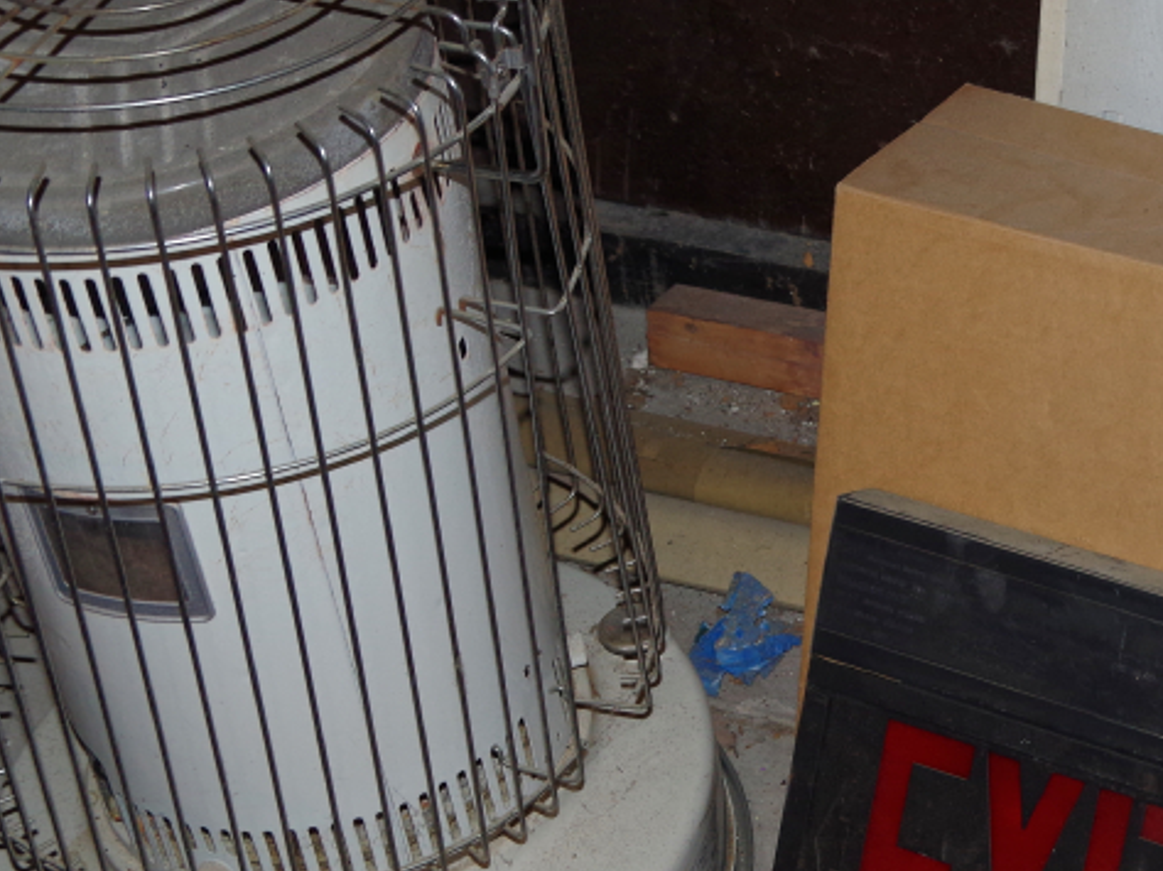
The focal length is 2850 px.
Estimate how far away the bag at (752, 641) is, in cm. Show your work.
Endpoints: (693, 665), (771, 594)
Actual span ≈ 6.6 cm
Span in the image = √((771 - 693)² + (665 - 594)²) = 105 px
Distance from the camera = focal length · actual span / span in the image = 2850 · 6.6 / 105 = 179.1 cm
